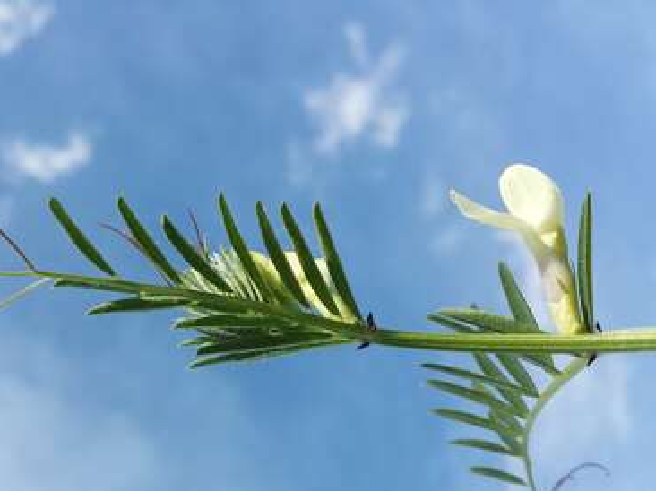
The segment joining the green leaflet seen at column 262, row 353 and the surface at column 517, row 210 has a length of 4.4 cm.
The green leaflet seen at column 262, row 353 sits 23.9 cm from the camera.
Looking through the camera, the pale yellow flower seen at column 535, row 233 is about 23.6 cm away.
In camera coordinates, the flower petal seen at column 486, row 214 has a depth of 23.2 cm.
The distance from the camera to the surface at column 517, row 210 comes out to 23.7 cm.
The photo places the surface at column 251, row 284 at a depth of 23.4 cm.
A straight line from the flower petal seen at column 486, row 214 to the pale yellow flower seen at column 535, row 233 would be 0.9 cm long.
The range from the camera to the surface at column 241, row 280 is 23.7 cm.
